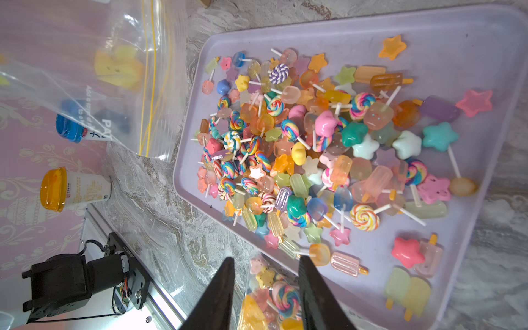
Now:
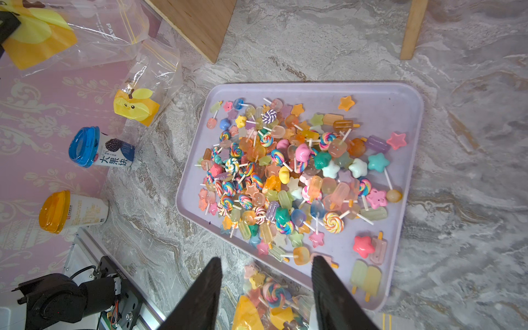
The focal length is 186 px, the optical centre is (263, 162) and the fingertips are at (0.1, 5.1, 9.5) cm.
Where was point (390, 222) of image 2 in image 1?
[451, 222]
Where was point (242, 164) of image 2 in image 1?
[245, 138]
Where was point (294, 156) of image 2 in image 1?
[313, 129]
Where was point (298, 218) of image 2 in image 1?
[317, 209]
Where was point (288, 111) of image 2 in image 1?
[304, 66]
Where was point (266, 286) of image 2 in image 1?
[276, 288]
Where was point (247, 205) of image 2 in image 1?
[252, 191]
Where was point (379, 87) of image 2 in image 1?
[449, 17]
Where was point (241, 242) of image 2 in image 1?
[246, 231]
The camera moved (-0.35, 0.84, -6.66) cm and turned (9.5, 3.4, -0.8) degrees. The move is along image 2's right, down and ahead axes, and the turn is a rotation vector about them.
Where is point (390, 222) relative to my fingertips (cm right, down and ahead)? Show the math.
Same point in image 1: (451, 222)
Lens distortion: small
Corrected for the turn = (451, 222) rotated by (-9.5, -3.4, 0.8) degrees = (441, 256)
Disparity in x = 441 - 390 = 51 px
Pixels from centre = 441 - 263 = 178 px
Depth = (focal length · move right - pixels from centre · move ahead) / disparity = (186 · (-0.35) - 178 · (-6.66)) / 51 = (-65.1 - (-1185.48)) / 51 = 1120.38 / 51 = 22.0 cm
Right of the camera ≈ 15.0 cm
Down from the camera ≈ 6.7 cm
Offset = (right, down, depth) - fingertips = (15.0, 6.7, 22.0) - (0.1, 5.1, 9.5) = (14.9, 1.6, 12.5) cm
Between the fingers? no
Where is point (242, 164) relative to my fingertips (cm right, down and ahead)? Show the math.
Same point in image 1: (245, 138)
Lens distortion: small
Corrected for the turn = (245, 138) rotated by (-9.5, -3.4, 0.8) degrees = (234, 169)
Disparity in x = 234 - 242 = -8 px, too small to triangulate
Estimated depth ≈ 30.8 cm
Right of the camera = (x - centre x) · depth / focal length = (242 - 263) · 30.8 / 186 = -3.5 cm
Down from the camera = (y - centre y) · depth / focal length = (164 - 162) · 30.8 / 186 = 0.3 cm
Offset = (right, down, depth) - fingertips = (-3.5, 0.3, 30.8) - (0.1, 5.1, 9.5) = (-3.6, -4.8, 21.3) cm
Between the fingers? no
